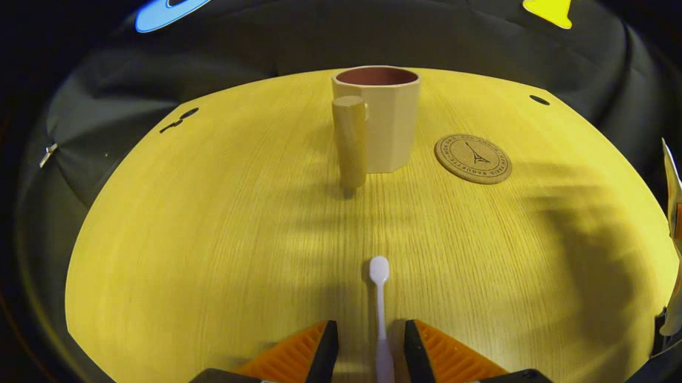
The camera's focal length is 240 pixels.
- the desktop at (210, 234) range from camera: 208 millimeters.
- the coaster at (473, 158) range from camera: 236 millimeters.
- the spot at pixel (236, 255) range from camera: 189 millimeters.
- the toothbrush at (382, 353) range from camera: 118 millimeters.
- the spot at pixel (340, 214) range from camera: 206 millimeters.
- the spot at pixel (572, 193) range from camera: 189 millimeters.
